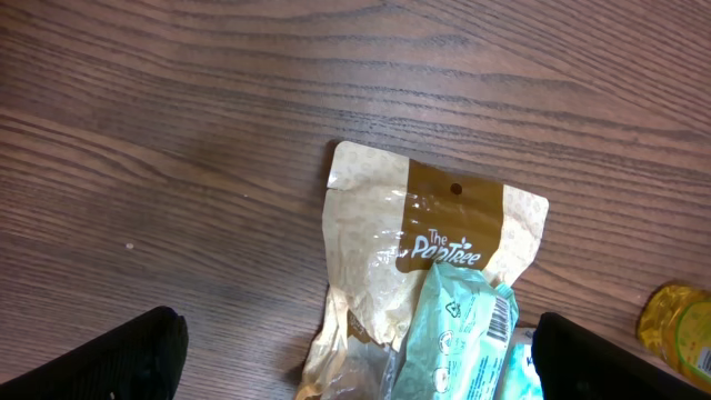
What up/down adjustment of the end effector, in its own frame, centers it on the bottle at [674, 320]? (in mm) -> down by 118 millimetres
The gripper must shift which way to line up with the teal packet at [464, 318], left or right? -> right
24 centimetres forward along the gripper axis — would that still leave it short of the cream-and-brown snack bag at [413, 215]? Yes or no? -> no
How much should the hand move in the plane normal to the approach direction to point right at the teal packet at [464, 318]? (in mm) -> right by 61 millimetres, down by 76 millimetres
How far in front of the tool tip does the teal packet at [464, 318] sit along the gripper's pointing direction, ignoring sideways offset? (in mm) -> 82 millimetres
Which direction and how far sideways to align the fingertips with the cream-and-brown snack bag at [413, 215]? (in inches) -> right by 1.3 inches
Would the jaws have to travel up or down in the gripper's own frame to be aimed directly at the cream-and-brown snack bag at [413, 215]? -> down
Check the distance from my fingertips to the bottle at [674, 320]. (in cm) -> 28.6 centimetres
